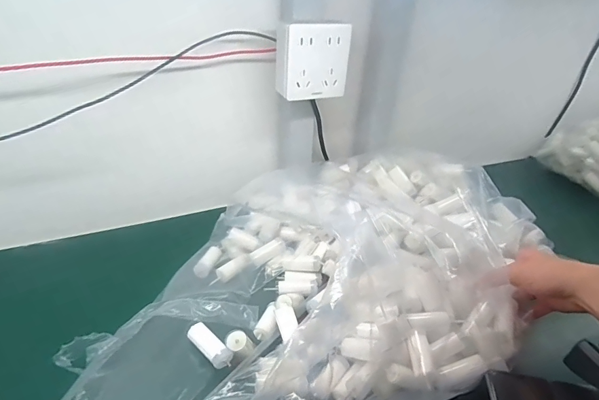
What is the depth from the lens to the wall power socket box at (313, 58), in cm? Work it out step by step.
Opposite edges: (313, 23), (313, 99)
Actual span parallel to the image plane ≈ 10.1 cm
Apparent span = 99 - 23 = 76 px
Focal length ≈ 400 px
Distance = focal length · actual span / apparent span = 400 · 10.1 / 76 = 53.2 cm
